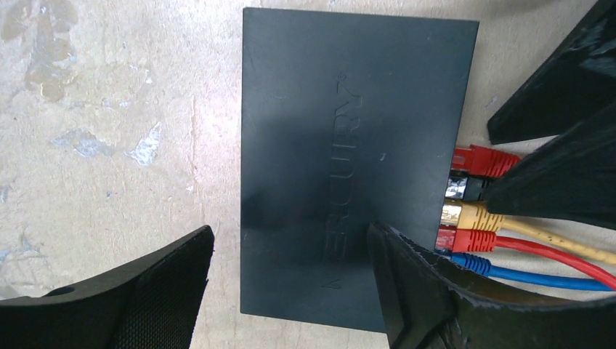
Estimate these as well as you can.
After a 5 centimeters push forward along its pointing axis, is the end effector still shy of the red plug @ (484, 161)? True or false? False.
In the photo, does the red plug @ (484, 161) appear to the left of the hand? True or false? False.
